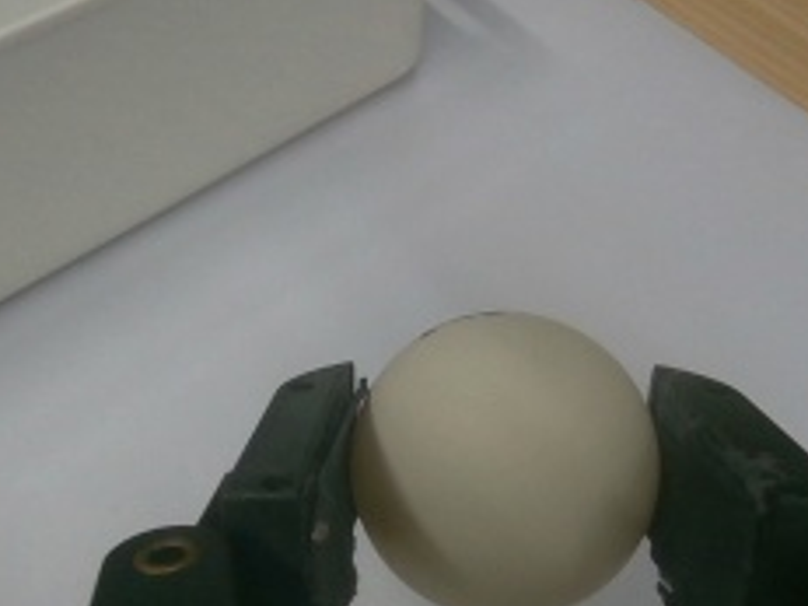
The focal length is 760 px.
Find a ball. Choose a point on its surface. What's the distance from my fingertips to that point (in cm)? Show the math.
Where the fingertips would meet: at (485, 432), depth ≈ 11.2 cm
Ball: at (501, 464), depth ≈ 8.3 cm
Forward = object depth - fingertip depth = 8.3 - 11.2 = -2.9 cm
Right of the fingertips ≈ -0.1 cm
Down from the fingertips ≈ 0.2 cm
Total distance = √(forward² + right² + down²) = √((-2.9)² + (-0.1)² + 0.2²) = 2.9 cm
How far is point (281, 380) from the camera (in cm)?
26.3
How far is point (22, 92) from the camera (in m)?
0.22
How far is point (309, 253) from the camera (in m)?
0.29
